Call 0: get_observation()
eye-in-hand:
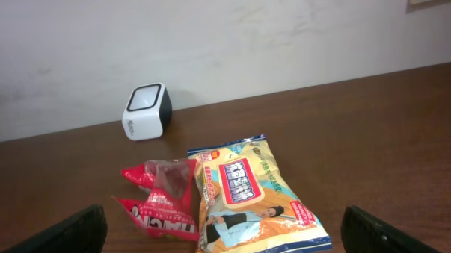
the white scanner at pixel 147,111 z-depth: 52 centimeters
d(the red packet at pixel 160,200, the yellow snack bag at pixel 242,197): 10 centimeters
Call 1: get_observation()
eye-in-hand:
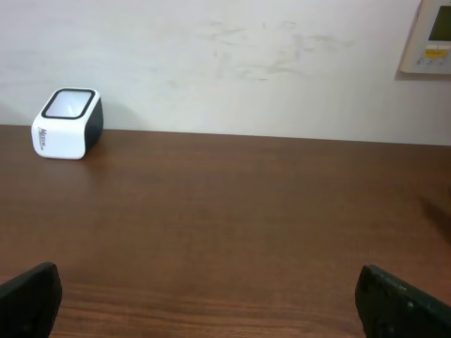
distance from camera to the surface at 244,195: 45 centimeters
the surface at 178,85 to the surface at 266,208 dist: 31 centimeters
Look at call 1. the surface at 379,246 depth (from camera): 37 centimeters
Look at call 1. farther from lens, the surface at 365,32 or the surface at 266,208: the surface at 365,32
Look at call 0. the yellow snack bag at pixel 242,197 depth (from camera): 29 centimeters
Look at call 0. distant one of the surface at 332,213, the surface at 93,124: the surface at 93,124
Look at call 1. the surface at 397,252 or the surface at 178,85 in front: the surface at 397,252
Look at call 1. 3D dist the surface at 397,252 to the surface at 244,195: 20 centimeters
